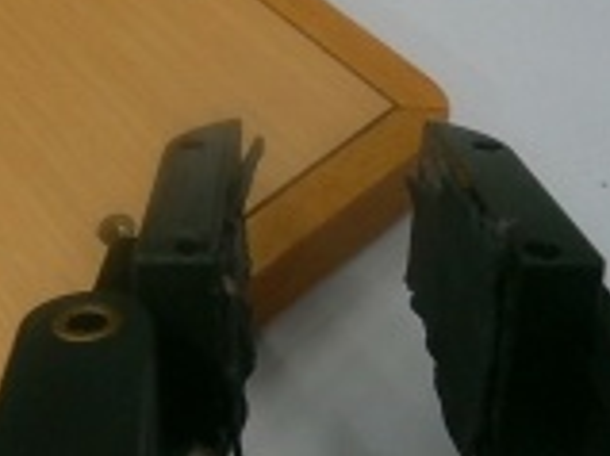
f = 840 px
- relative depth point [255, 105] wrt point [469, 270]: 6.1 cm
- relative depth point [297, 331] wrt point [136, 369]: 7.8 cm
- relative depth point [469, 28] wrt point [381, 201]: 4.0 cm
